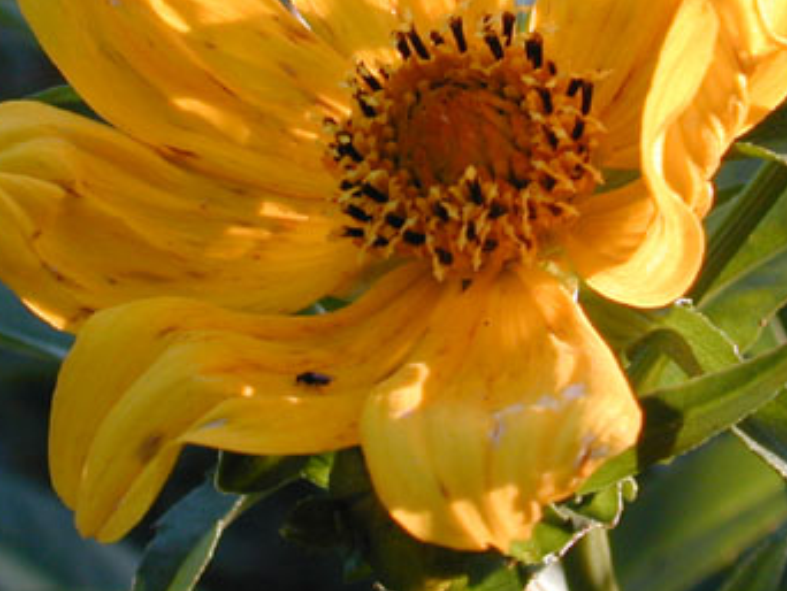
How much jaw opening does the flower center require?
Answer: about 0.5 inches
